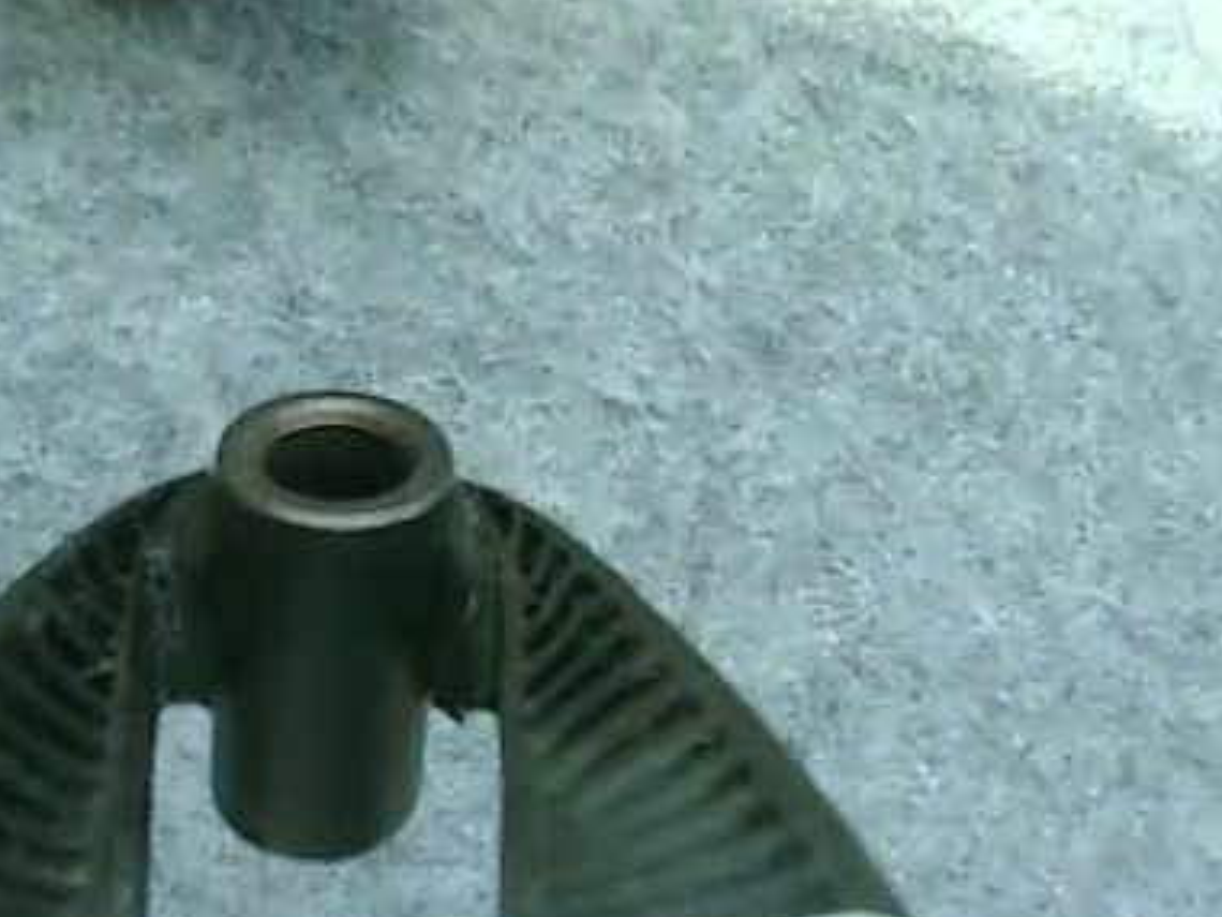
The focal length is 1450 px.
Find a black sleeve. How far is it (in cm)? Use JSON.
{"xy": [319, 635], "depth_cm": 10.8}
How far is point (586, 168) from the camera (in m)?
0.198
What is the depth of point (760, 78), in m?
0.202
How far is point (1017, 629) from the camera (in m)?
0.206
